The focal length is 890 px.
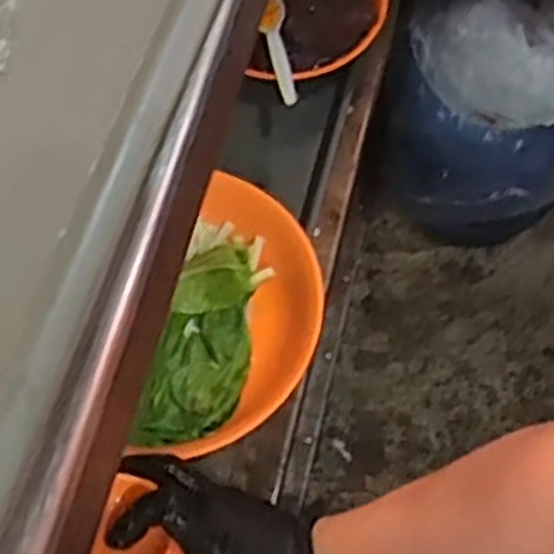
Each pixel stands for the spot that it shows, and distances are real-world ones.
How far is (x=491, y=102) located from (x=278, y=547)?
0.629 metres

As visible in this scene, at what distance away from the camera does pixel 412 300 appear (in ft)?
4.079

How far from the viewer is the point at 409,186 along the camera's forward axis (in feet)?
3.495

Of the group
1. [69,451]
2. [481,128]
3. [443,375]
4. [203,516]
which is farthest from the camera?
[443,375]

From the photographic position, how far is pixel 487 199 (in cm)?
106.8

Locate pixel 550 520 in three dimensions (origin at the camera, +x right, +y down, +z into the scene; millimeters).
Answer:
(137, 122, 445)

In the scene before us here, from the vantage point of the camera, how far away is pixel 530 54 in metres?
1.005

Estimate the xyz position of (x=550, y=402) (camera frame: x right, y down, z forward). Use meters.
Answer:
(0.347, 0.159, 1.115)

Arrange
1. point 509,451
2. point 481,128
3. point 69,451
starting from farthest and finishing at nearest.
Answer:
point 481,128, point 509,451, point 69,451

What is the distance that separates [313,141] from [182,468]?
0.330 metres

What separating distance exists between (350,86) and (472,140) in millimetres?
279

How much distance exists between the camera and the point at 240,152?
2.445ft

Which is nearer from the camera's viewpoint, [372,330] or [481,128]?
[481,128]

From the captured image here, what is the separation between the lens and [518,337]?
47.50 inches

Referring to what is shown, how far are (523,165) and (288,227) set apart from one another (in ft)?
1.587

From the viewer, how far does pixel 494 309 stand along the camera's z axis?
1.227 metres

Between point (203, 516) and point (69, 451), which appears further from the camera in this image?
point (203, 516)

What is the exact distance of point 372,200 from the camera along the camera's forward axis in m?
1.270

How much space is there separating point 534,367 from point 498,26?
18.17 inches

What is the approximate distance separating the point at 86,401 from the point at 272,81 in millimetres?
580

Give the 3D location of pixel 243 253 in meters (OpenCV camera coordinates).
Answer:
(-0.025, -0.019, 0.680)

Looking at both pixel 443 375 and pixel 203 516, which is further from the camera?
pixel 443 375

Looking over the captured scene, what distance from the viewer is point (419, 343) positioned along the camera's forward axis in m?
1.222
